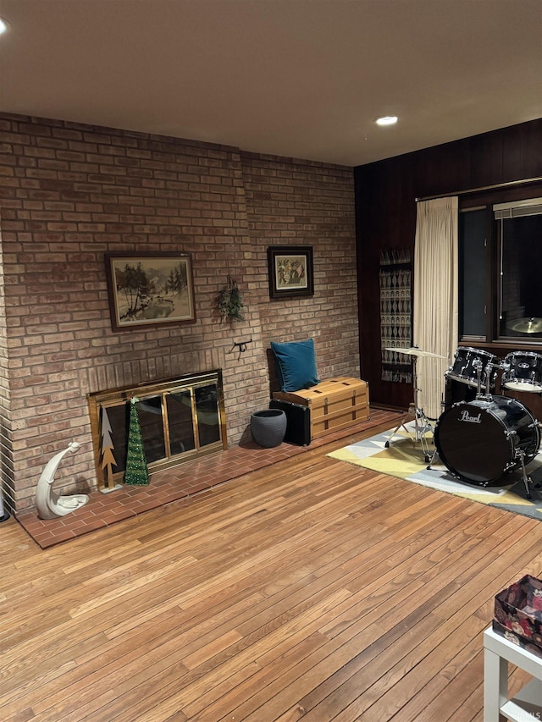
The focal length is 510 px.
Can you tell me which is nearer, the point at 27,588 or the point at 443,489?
the point at 27,588

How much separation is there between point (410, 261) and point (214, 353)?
2385 mm

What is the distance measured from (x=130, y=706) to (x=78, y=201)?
309 cm

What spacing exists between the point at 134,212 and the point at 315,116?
1.54 meters

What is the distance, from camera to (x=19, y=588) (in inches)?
106

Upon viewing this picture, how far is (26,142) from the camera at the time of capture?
3.36 metres

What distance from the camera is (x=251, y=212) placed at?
485cm

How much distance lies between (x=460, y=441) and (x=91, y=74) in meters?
3.29

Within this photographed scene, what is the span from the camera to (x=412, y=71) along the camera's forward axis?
299 cm

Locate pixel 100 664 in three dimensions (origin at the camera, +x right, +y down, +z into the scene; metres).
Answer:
(-0.72, 1.28, 2.13)

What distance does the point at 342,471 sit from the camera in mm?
4070

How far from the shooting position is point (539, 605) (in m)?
1.55

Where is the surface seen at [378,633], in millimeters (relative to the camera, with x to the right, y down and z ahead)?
(469, 1193, 2211)

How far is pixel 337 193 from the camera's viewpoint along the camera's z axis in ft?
18.4

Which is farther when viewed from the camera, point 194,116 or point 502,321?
point 502,321

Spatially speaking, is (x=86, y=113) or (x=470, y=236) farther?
(x=470, y=236)

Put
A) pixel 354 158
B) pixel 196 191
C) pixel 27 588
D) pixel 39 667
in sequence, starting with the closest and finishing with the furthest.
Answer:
pixel 39 667 < pixel 27 588 < pixel 196 191 < pixel 354 158

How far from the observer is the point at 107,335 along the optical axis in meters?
3.82

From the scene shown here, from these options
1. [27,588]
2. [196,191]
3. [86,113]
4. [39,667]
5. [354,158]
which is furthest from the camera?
[354,158]

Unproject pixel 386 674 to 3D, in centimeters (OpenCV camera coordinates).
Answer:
(45, 123, 198)

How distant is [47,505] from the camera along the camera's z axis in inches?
134

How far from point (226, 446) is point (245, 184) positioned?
8.05 ft

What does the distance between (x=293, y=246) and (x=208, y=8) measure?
123 inches
